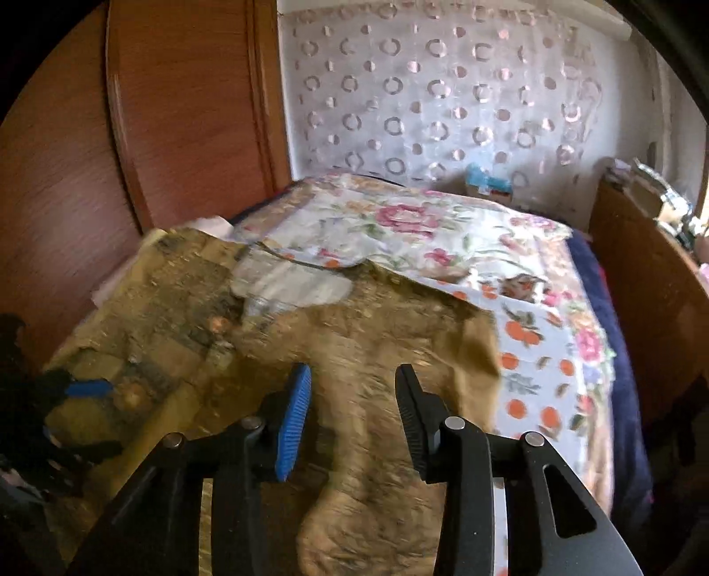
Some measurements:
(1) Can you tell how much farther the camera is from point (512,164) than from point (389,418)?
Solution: 1.260 m.
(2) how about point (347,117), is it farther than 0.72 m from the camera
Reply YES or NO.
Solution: YES.
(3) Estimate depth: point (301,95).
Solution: 1.599 m.
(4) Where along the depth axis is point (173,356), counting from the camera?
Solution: 0.203 m.
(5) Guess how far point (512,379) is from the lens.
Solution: 0.177 m.
